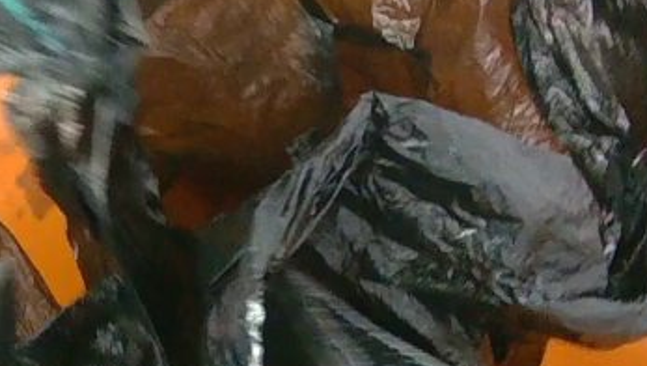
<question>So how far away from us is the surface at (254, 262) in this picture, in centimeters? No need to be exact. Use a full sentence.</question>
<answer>The surface at (254, 262) lies at roughly 13 cm from the camera.</answer>
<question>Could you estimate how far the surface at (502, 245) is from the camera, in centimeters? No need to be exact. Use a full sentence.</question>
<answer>Measured from the camera, the surface at (502, 245) is 15 cm away.</answer>
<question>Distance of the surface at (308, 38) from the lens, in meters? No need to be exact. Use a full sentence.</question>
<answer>The z-distance from the camera to the surface at (308, 38) is 0.18 m.</answer>
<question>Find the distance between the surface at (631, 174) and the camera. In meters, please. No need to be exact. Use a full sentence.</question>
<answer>In camera coordinates, the surface at (631, 174) has a depth of 0.17 m.</answer>
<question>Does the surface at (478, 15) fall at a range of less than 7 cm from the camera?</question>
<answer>No</answer>
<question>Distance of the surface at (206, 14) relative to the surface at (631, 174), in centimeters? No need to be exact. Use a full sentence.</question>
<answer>distance from the surface at (631, 174) to the surface at (206, 14) is roughly 9 cm</answer>
